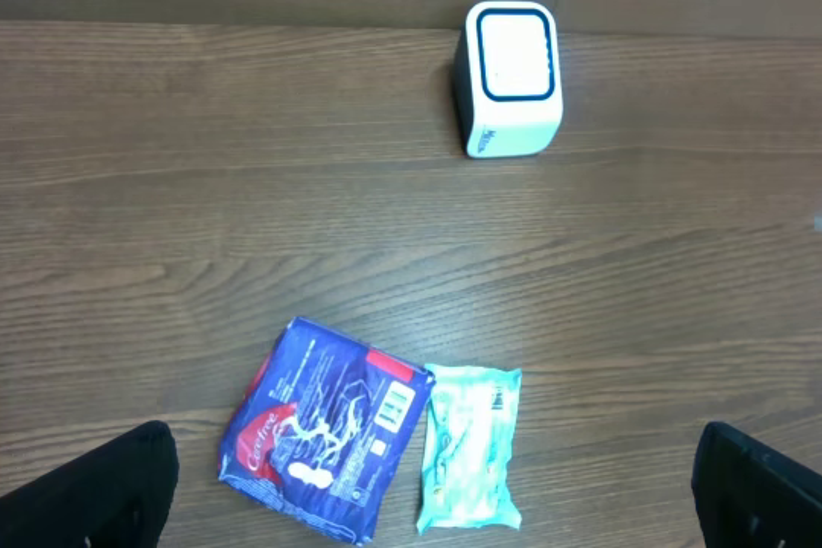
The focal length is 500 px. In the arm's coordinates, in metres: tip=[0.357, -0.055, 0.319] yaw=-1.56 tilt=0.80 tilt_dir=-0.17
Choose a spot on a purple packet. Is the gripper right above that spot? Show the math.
Purple packet: pixel (324, 419)
Going straight down, the gripper lands at: (351, 444)
Error right in the picture ≈ -0.019 m
Error up in the picture ≈ 0.017 m
Picture right, in the arm's axes = (cos(yaw), sin(yaw)) = (cos(-1.56), sin(-1.56)) = (0.011, -1.000)
Picture up, in the arm's axes = (-sin(yaw), cos(yaw)) = (1.000, 0.011)
Move = error right × picture right + error up × picture up = -0.019 × (0.011, -1.000) + 0.017 × (1.000, 0.011) = (0.017, 0.019) m
Target = tip + move = (0.357, -0.055) + (0.017, 0.019) = (0.374, -0.036) m
Distance to move = √(0.017² + 0.019²) = 0.025 m
Lined up (within 0.02 m)? 0.025 ≥ 0.02, so no
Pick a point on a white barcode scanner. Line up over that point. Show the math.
White barcode scanner: pixel (507, 58)
Going straight down, the gripper lands at: (351, 444)
Error right in the picture ≈ 0.120 m
Error up in the picture ≈ 0.335 m
Picture right, in the arm's axes = (cos(yaw), sin(yaw)) = (cos(-1.56), sin(-1.56)) = (0.011, -1.000)
Picture up, in the arm's axes = (-sin(yaw), cos(yaw)) = (1.000, 0.011)
Move = error right × picture right + error up × picture up = 0.120 × (0.011, -1.000) + 0.335 × (1.000, 0.011) = (0.336, -0.116) m
Target = tip + move = (0.357, -0.055) + (0.336, -0.116) = (0.693, -0.171) m
Distance to move = √(0.336² + (-0.116)²) = 0.355 m
Lined up before the move (within 0.02 m)? 0.355 ≥ 0.02, so no
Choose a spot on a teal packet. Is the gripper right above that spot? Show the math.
Teal packet: pixel (474, 404)
Going straight down, the gripper lands at: (351, 444)
Error right in the picture ≈ 0.098 m
Error up in the picture ≈ 0.033 m
Picture right, in the arm's axes = (cos(yaw), sin(yaw)) = (cos(-1.56), sin(-1.56)) = (0.011, -1.000)
Picture up, in the arm's axes = (-sin(yaw), cos(yaw)) = (1.000, 0.011)
Move = error right × picture right + error up × picture up = 0.098 × (0.011, -1.000) + 0.033 × (1.000, 0.011) = (0.034, -0.098) m
Target = tip + move = (0.357, -0.055) + (0.034, -0.098) = (0.391, -0.153) m
Distance to move = √(0.034² + (-0.098)²) = 0.104 m
Lined up (within 0.02 m)? 0.104 ≥ 0.02, so no
